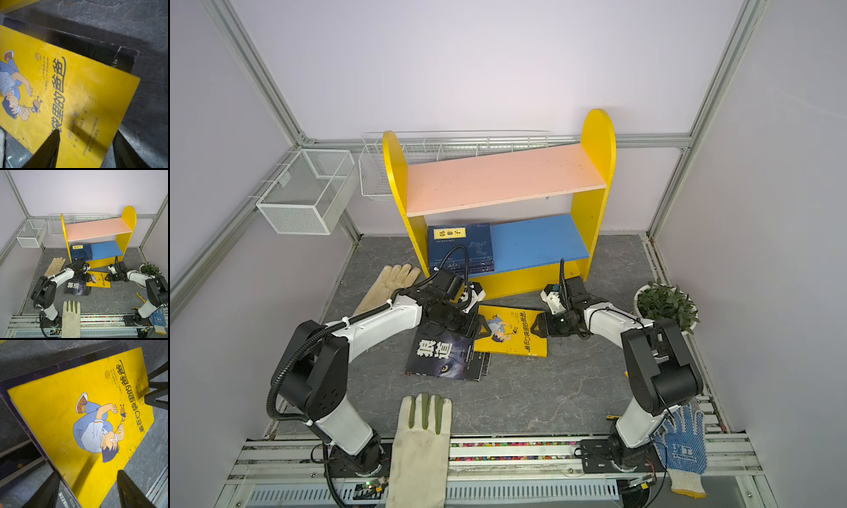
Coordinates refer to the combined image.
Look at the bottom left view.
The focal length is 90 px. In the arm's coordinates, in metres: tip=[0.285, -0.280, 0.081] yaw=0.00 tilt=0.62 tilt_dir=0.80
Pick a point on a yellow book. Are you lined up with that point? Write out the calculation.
Yellow book: at (66, 421)
Where the gripper would land, going straight down: (82, 472)
Offset right in the picture ≈ -0.017 m
Offset up in the picture ≈ 0.052 m
Picture right, in the arm's axes = (cos(yaw), sin(yaw)) = (cos(0.00), sin(0.00)) = (1.000, 0.000)
Picture up, in the arm's axes = (-sin(yaw), cos(yaw)) = (0.000, 1.000)
Move = offset right × picture right + offset up × picture up = -0.017 × (1.000, 0.000) + 0.052 × (0.000, 1.000) = (-0.017, 0.052) m
Goal = tip + move = (0.285, -0.280) + (-0.017, 0.052) = (0.268, -0.228) m
Distance to move = √((-0.017)² + 0.052²) = 0.055 m
Lined up (within 0.02 m)? 0.055 ≥ 0.02, so no
